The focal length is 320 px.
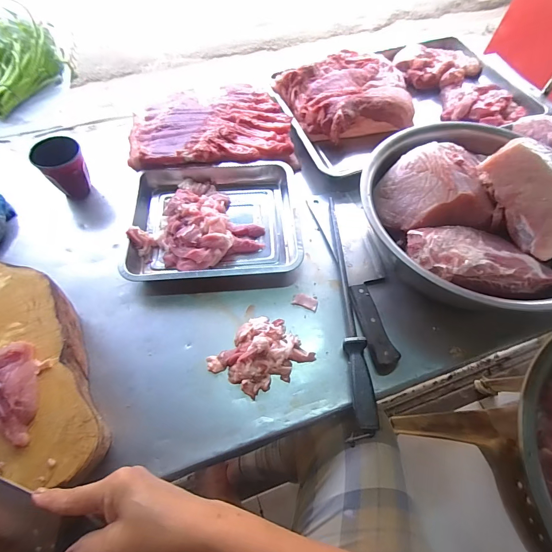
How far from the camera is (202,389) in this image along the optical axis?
47.0 cm

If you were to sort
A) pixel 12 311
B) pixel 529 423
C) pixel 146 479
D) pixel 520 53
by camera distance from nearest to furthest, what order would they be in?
pixel 146 479
pixel 12 311
pixel 529 423
pixel 520 53

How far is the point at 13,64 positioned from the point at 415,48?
3.317 ft

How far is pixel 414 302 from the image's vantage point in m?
0.547

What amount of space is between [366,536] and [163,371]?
1.119 feet

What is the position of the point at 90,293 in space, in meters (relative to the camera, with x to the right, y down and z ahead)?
(-0.309, 0.030, 0.545)

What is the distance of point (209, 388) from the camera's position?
0.471 m

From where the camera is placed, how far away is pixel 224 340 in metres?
0.506

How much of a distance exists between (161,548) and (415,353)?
1.346 feet

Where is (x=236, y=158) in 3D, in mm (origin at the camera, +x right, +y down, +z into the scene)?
(-78, -236, 654)

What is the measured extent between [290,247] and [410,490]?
0.909 m

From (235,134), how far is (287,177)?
0.476 ft

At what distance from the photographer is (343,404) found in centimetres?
46.1

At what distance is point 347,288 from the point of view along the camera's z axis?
53.3 cm

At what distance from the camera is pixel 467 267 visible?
0.445 metres

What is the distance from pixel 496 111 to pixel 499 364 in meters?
0.923

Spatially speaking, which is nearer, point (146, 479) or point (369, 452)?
point (146, 479)

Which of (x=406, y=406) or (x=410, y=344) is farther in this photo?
(x=406, y=406)

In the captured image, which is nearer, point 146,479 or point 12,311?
point 146,479

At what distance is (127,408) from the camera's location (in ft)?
1.482

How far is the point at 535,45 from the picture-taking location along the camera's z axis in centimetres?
143.4

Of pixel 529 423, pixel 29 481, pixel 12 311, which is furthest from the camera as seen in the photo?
pixel 529 423

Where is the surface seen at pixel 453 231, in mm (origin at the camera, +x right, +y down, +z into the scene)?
(265, -66, 479)
